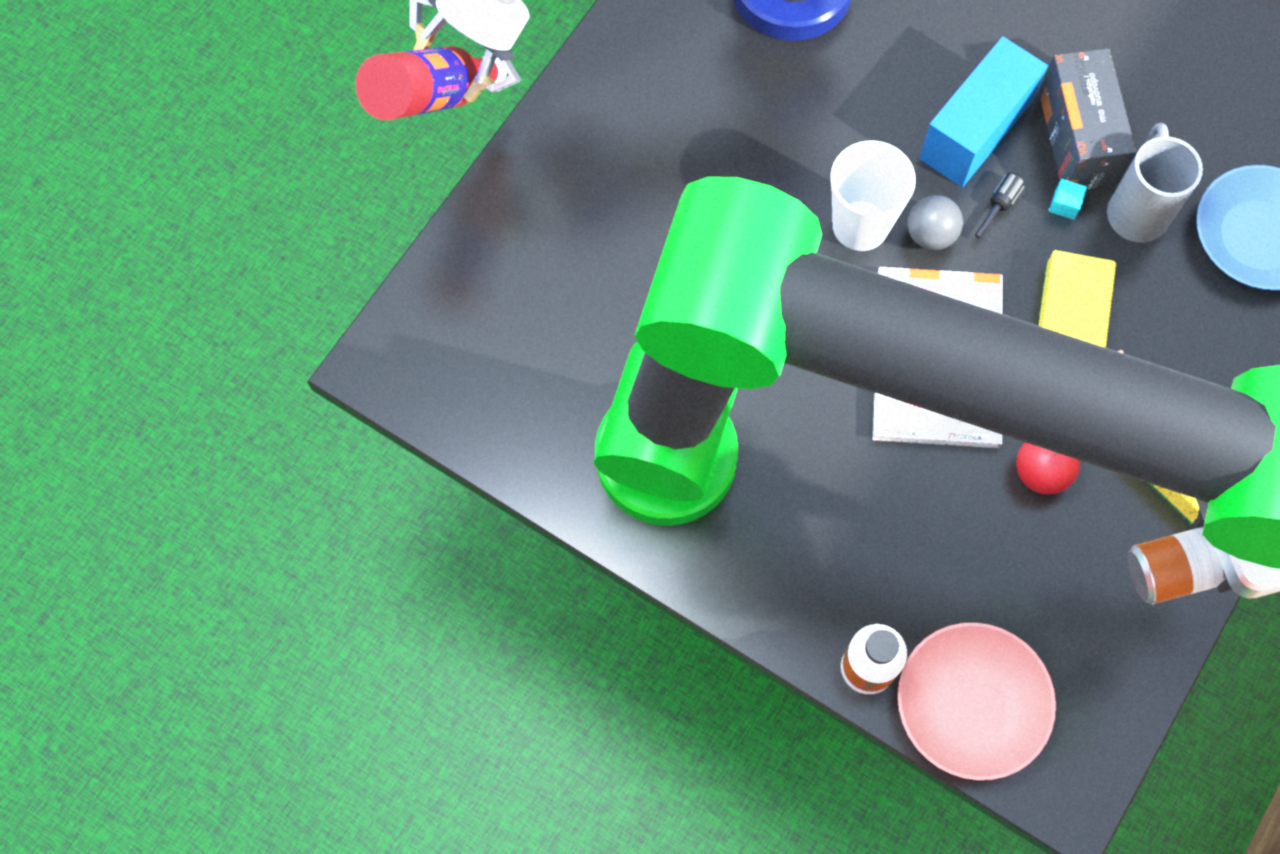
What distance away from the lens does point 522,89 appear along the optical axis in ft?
8.533

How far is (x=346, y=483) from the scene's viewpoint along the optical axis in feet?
7.817

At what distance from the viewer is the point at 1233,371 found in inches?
63.43

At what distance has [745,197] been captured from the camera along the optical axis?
1.113 meters

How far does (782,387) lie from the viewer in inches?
63.45

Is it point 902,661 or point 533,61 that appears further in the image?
point 533,61

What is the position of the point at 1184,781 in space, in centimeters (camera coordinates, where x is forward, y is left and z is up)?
(222.3, -77.2, -50.2)

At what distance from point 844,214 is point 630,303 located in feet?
0.788

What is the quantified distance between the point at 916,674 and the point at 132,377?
4.759 feet

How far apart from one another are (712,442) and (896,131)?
1.556 ft

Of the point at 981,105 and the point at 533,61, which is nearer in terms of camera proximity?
the point at 981,105

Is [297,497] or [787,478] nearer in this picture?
[787,478]

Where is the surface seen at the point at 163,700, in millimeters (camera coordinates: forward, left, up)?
(2279, 692, -397)

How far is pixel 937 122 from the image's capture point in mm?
1626

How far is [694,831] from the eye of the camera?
2210 millimetres

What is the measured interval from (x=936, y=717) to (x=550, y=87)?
0.790 meters

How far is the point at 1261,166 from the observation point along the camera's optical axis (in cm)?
166.1
